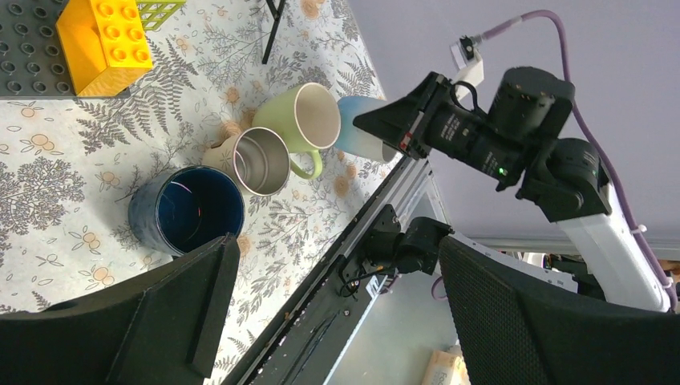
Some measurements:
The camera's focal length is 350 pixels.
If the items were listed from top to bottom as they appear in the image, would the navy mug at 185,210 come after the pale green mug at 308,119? yes
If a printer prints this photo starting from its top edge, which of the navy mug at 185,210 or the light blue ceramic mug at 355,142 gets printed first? the light blue ceramic mug
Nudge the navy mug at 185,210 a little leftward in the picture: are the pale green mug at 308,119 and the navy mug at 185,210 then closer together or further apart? further apart
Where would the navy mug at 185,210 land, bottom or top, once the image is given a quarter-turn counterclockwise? bottom
